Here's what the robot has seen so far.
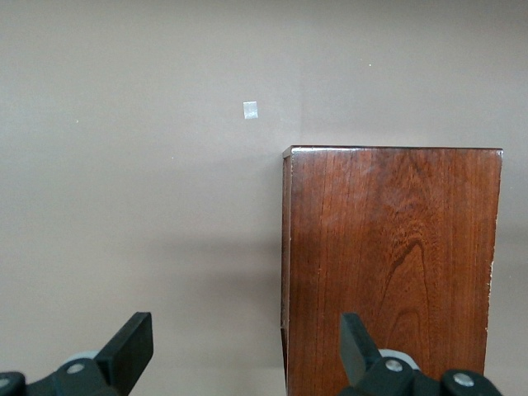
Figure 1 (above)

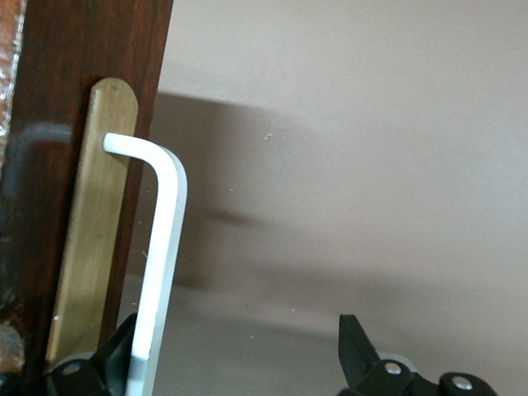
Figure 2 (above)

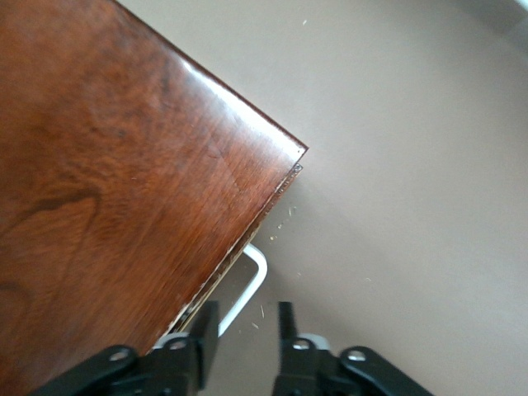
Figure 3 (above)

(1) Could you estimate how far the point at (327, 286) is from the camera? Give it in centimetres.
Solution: ~43.6 cm
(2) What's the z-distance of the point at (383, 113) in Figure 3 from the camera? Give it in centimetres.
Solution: ~42.0 cm
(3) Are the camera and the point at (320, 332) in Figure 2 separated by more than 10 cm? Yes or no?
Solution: yes
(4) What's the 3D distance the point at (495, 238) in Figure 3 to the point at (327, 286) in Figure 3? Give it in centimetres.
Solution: ~23.6 cm
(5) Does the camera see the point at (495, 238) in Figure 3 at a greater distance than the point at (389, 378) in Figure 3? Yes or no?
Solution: yes
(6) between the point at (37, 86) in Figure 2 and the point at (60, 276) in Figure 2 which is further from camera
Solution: the point at (60, 276) in Figure 2
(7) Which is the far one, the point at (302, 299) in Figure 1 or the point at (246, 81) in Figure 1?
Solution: the point at (246, 81) in Figure 1
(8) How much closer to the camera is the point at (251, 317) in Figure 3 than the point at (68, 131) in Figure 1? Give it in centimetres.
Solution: 13.4 cm
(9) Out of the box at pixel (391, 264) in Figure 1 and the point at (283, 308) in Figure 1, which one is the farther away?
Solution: the point at (283, 308) in Figure 1
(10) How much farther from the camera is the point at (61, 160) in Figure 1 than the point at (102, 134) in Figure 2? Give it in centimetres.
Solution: 45.9 cm
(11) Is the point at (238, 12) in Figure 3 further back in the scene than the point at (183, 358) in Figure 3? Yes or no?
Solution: yes
